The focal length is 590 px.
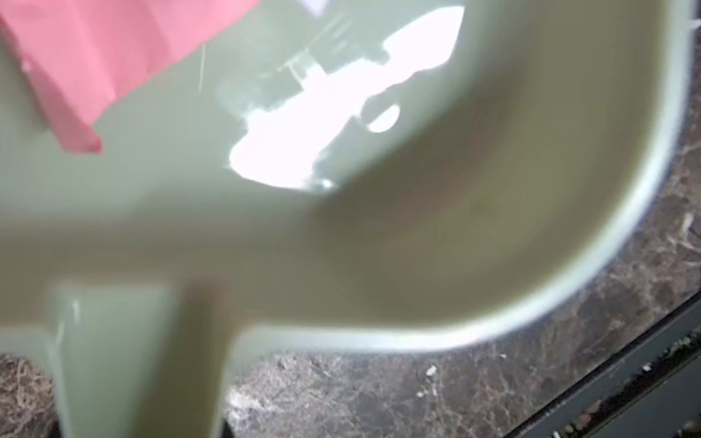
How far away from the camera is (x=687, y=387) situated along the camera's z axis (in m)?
0.36

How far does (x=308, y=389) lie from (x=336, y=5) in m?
0.25

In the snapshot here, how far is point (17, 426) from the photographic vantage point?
0.28m

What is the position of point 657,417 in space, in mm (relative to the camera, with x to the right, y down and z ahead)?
(129, 80, 357)

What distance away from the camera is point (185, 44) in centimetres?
7.3

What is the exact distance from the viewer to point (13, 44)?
6.8 centimetres

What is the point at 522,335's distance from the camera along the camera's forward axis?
0.34m

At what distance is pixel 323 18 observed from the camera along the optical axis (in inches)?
3.29

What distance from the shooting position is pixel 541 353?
0.34 meters

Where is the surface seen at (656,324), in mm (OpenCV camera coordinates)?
(132, 41, 356)

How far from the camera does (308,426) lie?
0.32 m

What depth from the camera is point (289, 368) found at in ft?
1.02

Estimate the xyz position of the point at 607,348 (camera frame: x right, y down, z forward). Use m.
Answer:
(0.110, 0.052, 0.349)
